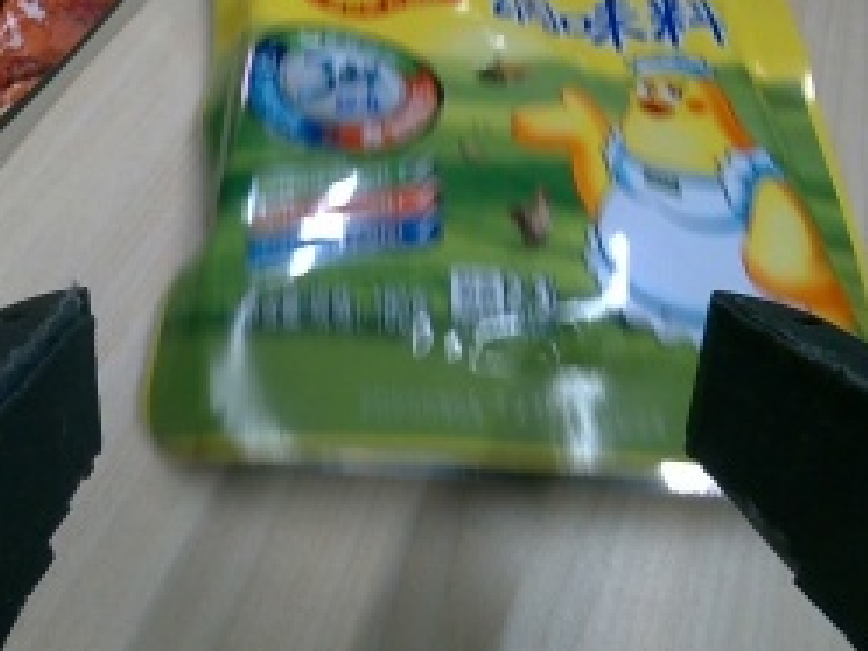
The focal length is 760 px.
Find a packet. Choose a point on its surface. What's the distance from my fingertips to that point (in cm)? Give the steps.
Where the fingertips would meet: at (394, 334), depth ≈ 11.4 cm
Packet: at (516, 127), depth ≈ 15.8 cm
Ahead = object depth - fingertip depth = 15.8 - 11.4 = 4.4 cm
Right of the fingertips ≈ 2.9 cm
Down from the fingertips ≈ -4.0 cm
Total distance = √(ahead² + right² + down²) = √(4.4² + 2.9² + (-4.0)²) = 6.6 cm
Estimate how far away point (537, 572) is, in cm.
13.1
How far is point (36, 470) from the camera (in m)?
0.077
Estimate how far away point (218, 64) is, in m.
0.181
